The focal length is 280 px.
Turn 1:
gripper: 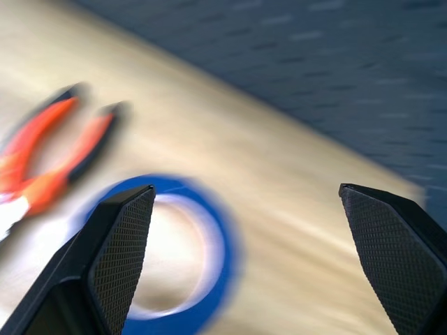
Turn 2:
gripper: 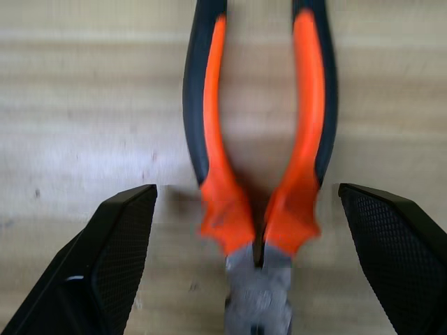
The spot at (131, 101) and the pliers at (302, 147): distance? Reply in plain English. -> 2.9 inches or so.
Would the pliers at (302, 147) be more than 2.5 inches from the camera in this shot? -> yes
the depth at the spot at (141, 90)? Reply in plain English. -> The depth is 4.7 inches.
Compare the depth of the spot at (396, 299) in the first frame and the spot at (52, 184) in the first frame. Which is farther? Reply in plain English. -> The spot at (52, 184) in the first frame is the more distant one.
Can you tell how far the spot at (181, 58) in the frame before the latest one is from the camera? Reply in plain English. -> 11.4 inches from the camera.
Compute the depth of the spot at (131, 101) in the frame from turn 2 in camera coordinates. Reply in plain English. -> It's 4.7 inches away.
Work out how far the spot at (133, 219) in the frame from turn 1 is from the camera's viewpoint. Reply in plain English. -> Close to 3.2 inches.
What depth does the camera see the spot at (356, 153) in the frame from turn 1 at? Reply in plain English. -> 12.2 inches.
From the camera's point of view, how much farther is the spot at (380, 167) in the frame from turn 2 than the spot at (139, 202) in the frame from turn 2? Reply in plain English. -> Roughly 1.1 inches.
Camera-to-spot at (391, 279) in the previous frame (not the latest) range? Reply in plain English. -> It's roughly 2.9 inches from the lens.
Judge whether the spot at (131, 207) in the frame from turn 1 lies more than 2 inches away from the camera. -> yes
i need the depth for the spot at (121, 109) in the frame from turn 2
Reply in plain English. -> About 4.7 inches from the camera.
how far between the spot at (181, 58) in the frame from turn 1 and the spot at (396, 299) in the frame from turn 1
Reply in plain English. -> 10.9 inches
